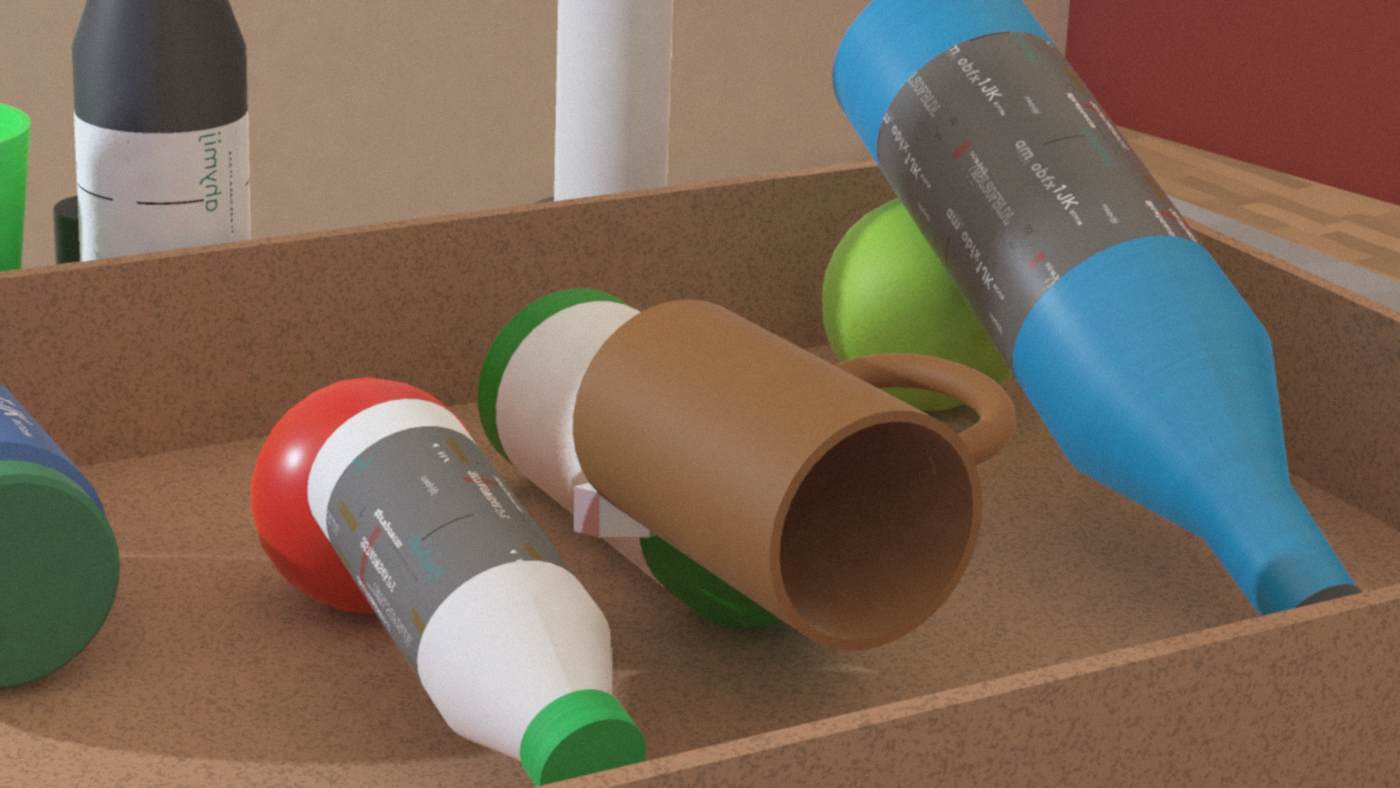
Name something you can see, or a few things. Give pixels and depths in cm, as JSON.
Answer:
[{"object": "mug", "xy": [743, 443], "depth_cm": 74.2}]

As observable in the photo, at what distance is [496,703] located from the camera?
0.735m

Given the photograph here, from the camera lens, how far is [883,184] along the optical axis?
111.2cm

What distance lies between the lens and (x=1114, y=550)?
3.110 ft

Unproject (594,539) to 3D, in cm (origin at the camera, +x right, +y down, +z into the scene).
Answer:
(-3.5, 4.8, 94.0)

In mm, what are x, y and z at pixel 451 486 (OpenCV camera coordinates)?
(-69, 26, 782)

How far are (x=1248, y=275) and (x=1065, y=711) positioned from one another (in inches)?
14.14

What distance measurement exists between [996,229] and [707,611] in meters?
0.170

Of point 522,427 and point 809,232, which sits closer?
point 522,427

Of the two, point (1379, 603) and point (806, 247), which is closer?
point (1379, 603)

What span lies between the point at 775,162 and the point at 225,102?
3480 millimetres

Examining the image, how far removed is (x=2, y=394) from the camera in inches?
34.01

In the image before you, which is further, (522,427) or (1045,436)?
(1045,436)

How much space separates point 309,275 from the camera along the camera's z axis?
39.39 inches

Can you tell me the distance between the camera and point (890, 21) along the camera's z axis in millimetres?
998

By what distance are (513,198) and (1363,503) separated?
3.145 meters

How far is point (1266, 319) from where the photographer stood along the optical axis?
101.7 cm

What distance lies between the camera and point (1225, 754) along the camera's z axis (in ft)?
2.413
